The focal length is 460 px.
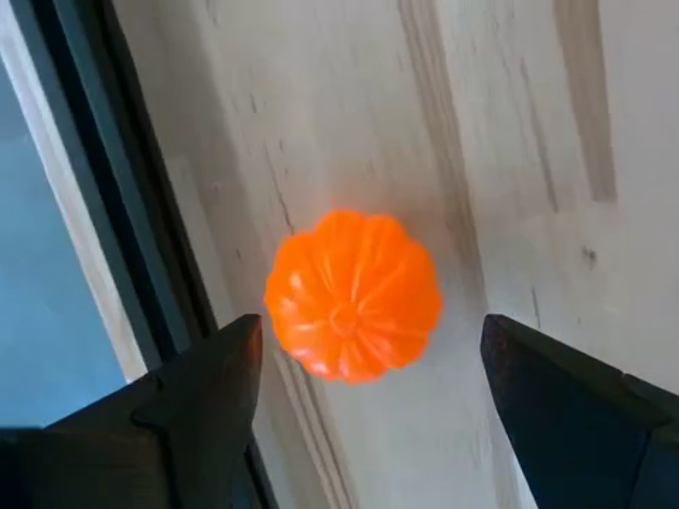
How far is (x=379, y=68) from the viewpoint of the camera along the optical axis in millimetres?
137

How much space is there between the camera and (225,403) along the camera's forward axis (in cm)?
8.0

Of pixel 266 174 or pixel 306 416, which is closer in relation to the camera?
pixel 266 174

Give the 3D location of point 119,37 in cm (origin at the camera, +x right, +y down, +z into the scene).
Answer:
(-6.8, -6.7, 14.0)

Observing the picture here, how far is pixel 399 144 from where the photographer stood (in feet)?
0.469

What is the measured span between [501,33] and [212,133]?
0.303 ft

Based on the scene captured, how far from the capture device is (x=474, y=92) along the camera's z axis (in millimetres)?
136

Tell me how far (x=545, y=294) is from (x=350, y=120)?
0.086 m

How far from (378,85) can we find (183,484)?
11.7cm

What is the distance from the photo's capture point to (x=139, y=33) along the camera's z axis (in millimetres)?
142

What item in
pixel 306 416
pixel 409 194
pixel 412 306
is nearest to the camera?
pixel 412 306

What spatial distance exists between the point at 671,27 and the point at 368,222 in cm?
10.0

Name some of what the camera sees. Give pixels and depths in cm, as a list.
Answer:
- orange produce [354, 294]: 12.1 cm
- black frame rail [116, 212]: 14.3 cm

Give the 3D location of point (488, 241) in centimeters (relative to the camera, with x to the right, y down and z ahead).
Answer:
(4.8, -0.4, 14.9)

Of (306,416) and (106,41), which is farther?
(306,416)

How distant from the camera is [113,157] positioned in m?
0.139

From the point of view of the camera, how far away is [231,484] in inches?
3.37

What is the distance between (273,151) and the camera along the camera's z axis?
14.8cm
